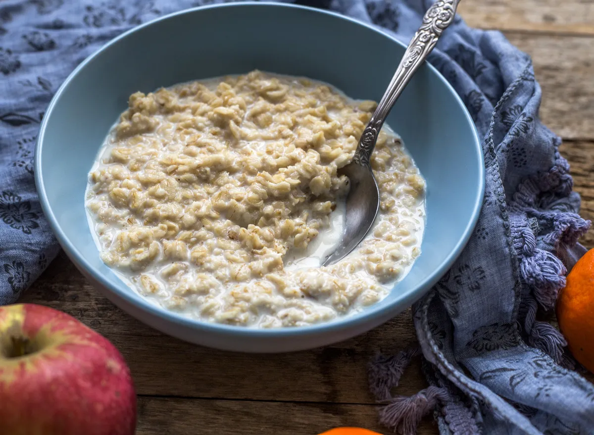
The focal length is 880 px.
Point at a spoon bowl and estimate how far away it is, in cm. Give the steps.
Location: (357, 208)
Opposite edges: (341, 258), (365, 166)
Apparent size = sqrt((365 - 341)**2 + (258 - 166)**2) = 95 px
Physical size ~ 4.0 cm
Depth = focal length * physical size / apparent size = 880 * 4.0 / 95 = 37.1 cm
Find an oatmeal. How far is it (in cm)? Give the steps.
Location: (250, 201)
Opposite edges: (91, 180), (423, 225)
Apparent size = sqrt((423 - 91)**2 + (225 - 180)**2) = 335 px
Physical size ~ 13.9 cm
Depth = focal length * physical size / apparent size = 880 * 13.9 / 335 = 36.5 cm
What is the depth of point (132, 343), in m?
0.345
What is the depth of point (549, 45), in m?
0.459
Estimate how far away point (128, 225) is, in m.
0.354
